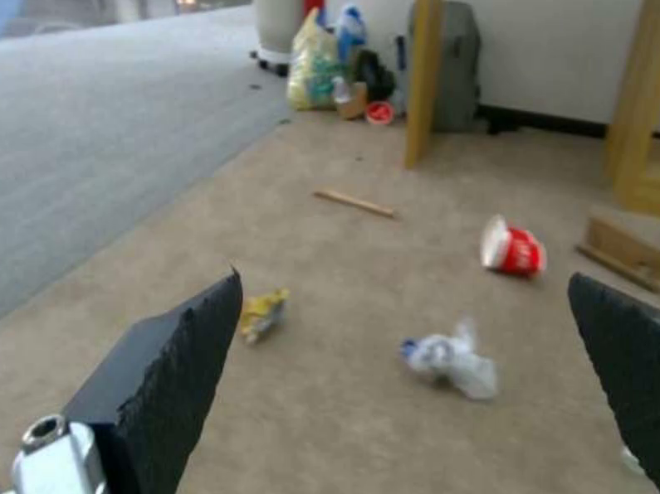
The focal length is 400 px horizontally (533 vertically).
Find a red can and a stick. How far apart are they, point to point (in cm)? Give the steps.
Red can: pixel (510, 249), depth ≈ 87.1 cm
Stick: pixel (386, 212), depth ≈ 107.7 cm
Difference in the image plane ≈ 28.0 cm
Depth difference = 107.7 − 87.1 = 20.6 cm
Total distance = √(difference in the image plane² + depth difference²) = √(28.0² + 20.6²) = 34.8 cm
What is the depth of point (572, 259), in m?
0.973
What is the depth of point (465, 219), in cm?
109.3
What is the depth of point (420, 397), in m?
0.648
